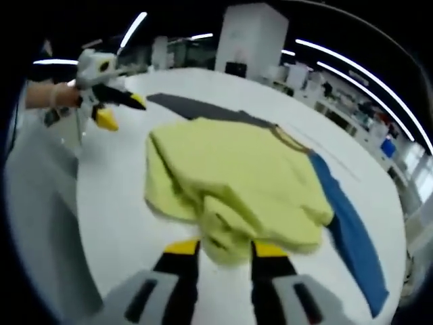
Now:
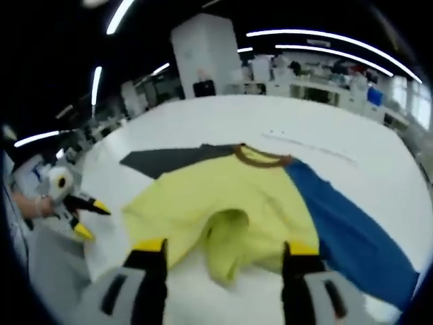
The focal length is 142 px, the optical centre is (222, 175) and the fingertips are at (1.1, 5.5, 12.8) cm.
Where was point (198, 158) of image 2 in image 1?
[237, 119]
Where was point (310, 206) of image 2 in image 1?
[325, 190]
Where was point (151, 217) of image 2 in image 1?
[177, 149]
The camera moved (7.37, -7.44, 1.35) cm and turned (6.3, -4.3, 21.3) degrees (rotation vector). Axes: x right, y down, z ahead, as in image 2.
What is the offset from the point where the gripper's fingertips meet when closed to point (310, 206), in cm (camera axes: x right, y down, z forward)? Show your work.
Match in image 1: (325, 190)
Lens distortion: too large to triangulate
Depth ≈ 19.3 cm
Right of the camera ≈ 14.1 cm
Down from the camera ≈ 5.0 cm
From the fingertips = (right, down, depth) − fingertips = (14.1, 5.0, 19.3) − (1.1, 5.5, 12.8) = (13.0, -0.5, 6.5) cm
Would closing now pinch that exact spot? no
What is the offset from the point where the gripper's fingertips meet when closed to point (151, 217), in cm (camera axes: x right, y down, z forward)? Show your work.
Match in image 1: (177, 149)
Lens distortion: too large to triangulate
Depth ≈ 22.2 cm
Right of the camera ≈ -12.7 cm
Down from the camera ≈ 7.4 cm
From the fingertips = (right, down, depth) − fingertips = (-12.7, 7.4, 22.2) − (1.1, 5.5, 12.8) = (-13.8, 1.9, 9.4) cm
Would closing now pinch that exact spot? no
